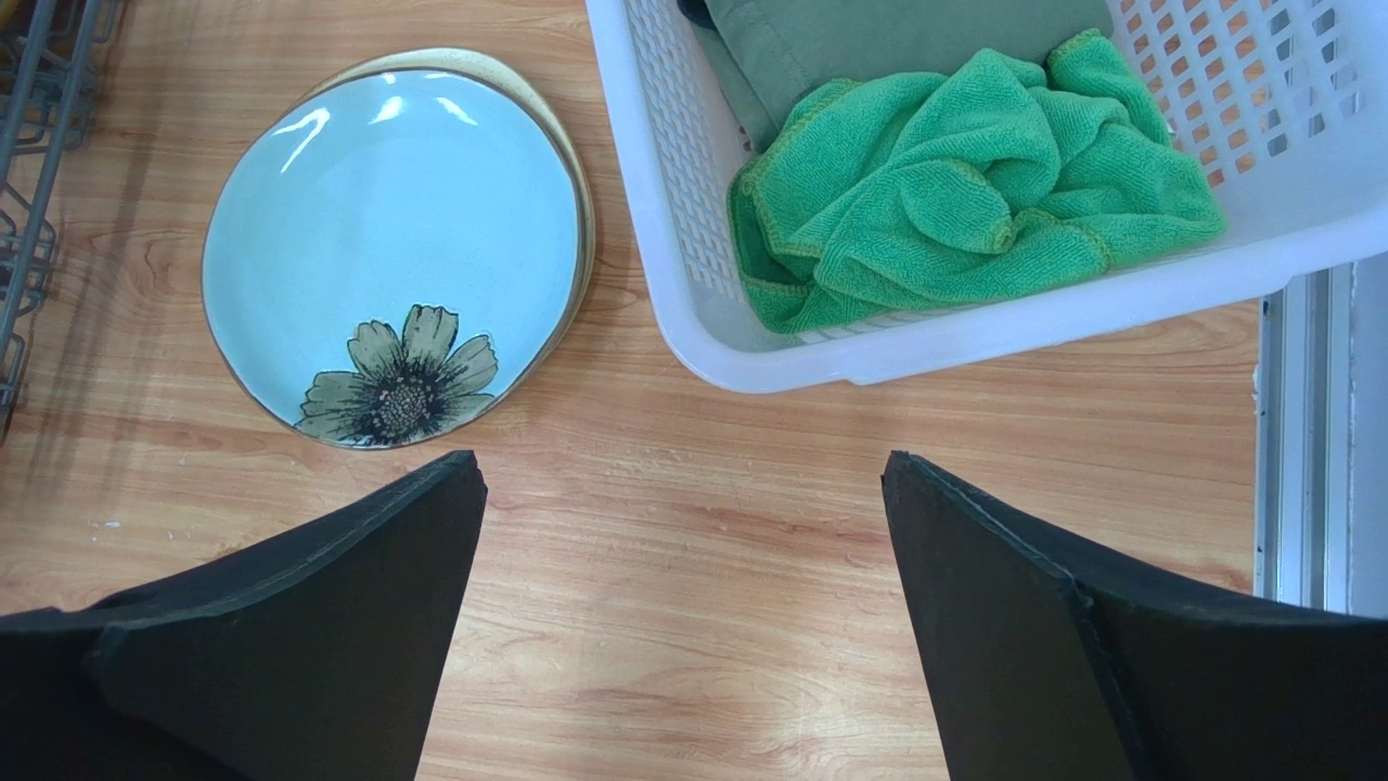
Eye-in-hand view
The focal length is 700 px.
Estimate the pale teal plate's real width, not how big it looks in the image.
7.9 in

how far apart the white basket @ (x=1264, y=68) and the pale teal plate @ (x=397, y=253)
15.4 in

